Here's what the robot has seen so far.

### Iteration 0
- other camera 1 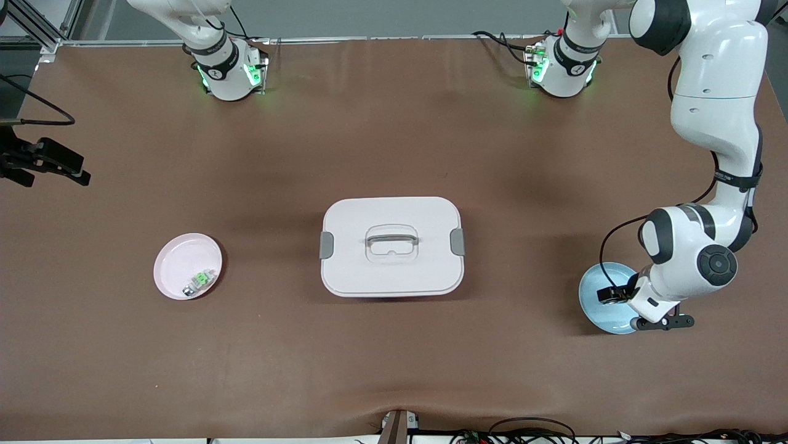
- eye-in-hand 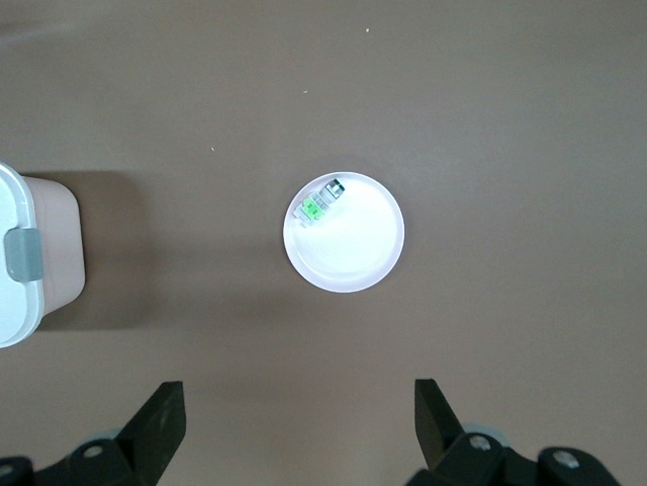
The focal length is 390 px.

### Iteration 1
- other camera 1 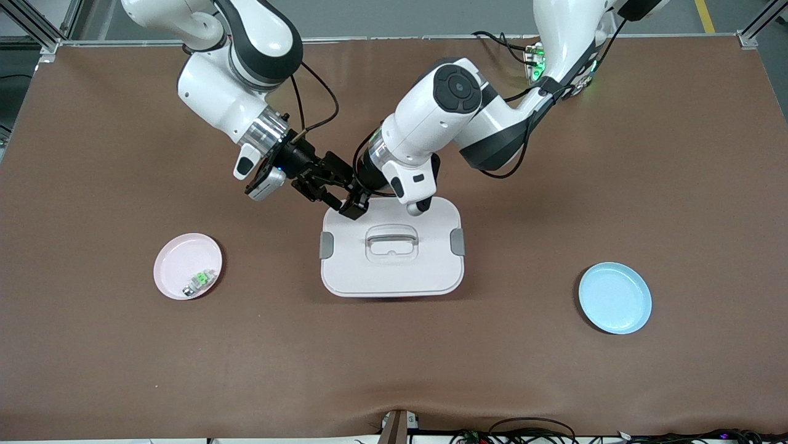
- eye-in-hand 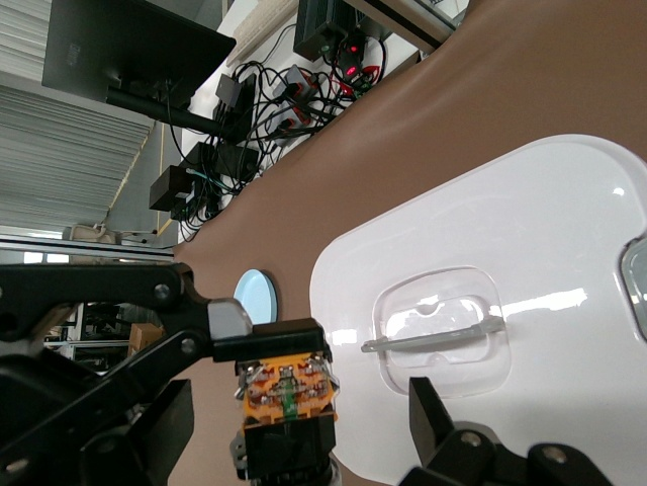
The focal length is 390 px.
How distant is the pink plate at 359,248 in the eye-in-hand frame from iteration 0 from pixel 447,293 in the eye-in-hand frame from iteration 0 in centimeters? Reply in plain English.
approx 15.8 cm
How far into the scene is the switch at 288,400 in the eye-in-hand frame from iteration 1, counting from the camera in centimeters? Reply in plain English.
Around 12.8 cm.
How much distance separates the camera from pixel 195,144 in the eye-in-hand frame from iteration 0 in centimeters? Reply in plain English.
I'd say 60.6 cm.
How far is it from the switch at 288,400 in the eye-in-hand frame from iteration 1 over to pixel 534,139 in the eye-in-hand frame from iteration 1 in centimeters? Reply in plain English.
Approximately 41.4 cm.
